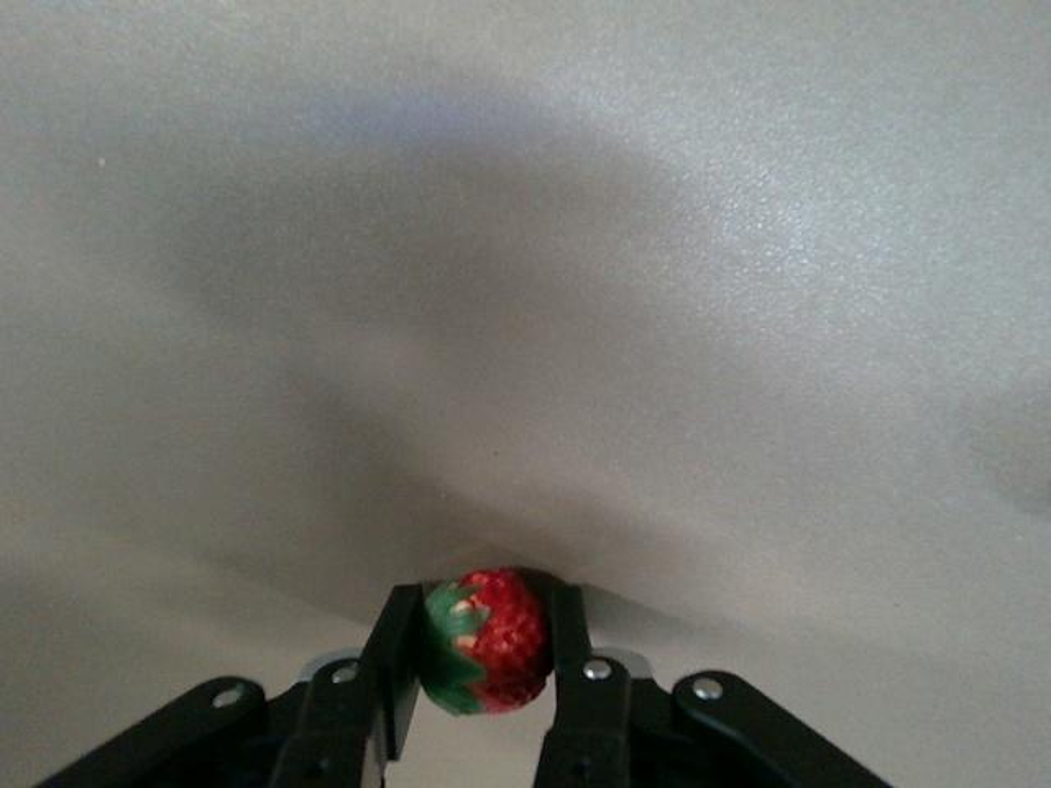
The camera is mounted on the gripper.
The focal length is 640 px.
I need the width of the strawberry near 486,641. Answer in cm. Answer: Approximately 2.7 cm.
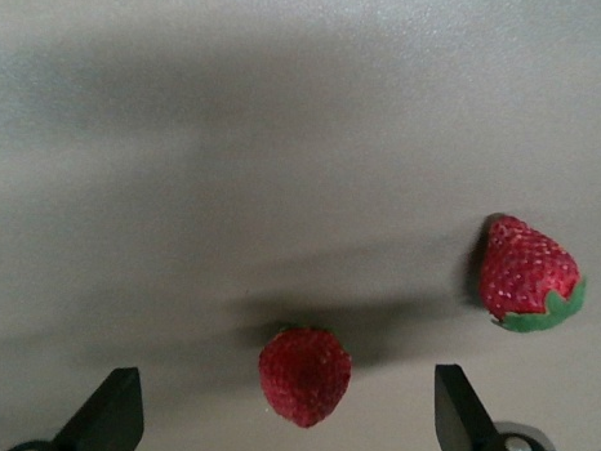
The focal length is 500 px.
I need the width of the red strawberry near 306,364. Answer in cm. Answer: Approximately 3.1 cm.
